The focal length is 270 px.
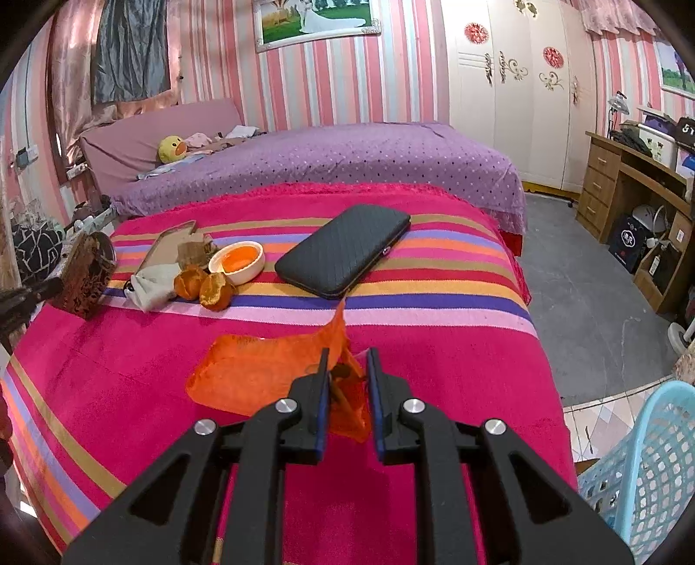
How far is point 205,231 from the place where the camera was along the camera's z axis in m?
0.354

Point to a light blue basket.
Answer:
(647, 470)

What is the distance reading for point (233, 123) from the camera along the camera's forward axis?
2.382 meters

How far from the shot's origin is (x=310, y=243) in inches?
10.64

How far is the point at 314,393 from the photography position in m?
0.084

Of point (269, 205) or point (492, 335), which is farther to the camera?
point (269, 205)

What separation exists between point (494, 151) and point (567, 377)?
0.895 m

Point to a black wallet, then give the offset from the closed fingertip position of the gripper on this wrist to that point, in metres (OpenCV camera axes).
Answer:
(343, 252), offset (-0.005, -0.068, 0.123)

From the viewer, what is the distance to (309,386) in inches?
3.49

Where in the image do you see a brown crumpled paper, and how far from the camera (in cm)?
(193,250), 25.1 cm

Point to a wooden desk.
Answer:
[630, 191]

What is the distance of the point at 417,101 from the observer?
2196mm

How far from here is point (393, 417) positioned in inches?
2.91

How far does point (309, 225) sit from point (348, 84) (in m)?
2.732

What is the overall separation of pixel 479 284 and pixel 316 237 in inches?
6.63

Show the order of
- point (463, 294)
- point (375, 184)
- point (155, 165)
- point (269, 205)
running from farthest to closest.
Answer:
point (155, 165) → point (375, 184) → point (269, 205) → point (463, 294)

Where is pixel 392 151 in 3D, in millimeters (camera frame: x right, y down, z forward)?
(158, -481, 871)

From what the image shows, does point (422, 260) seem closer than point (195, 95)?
Yes

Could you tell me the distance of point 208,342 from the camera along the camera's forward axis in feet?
0.632

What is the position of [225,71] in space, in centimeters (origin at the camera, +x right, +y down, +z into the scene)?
(-142.9, -248.4, 212.0)

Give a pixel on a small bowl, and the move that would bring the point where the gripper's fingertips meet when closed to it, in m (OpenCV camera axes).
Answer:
(237,260), offset (-0.120, -0.063, 0.140)

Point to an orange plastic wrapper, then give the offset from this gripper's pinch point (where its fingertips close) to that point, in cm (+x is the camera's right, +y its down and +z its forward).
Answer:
(261, 374), offset (-4.5, 0.8, -0.4)

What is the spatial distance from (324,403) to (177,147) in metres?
2.181
